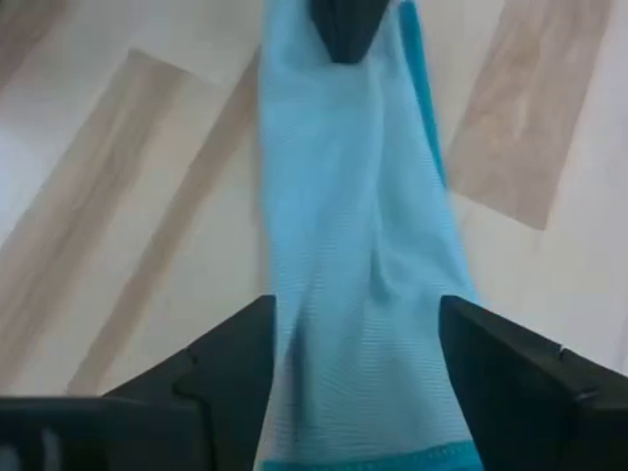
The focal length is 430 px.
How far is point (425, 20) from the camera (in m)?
0.181
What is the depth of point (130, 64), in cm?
16.3
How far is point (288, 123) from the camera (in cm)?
16.2
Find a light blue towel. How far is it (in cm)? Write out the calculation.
Position in the image: (366, 257)
Opposite edges: (268, 235), (456, 234)
Span in the image = sqrt((456 - 268)^2 + (235 - 234)^2) = 188 px
Actual span: about 6.9 cm
Depth = focal length * actual span / span in the image = 430 * 6.9 / 188 = 15.8 cm
